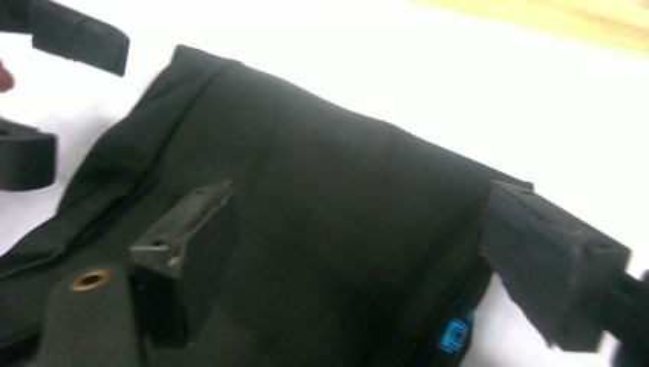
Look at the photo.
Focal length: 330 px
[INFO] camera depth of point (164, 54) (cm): 26.2
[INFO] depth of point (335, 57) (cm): 22.8
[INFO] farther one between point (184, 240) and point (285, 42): point (285, 42)
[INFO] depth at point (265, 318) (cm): 13.6
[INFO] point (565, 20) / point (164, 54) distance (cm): 30.9
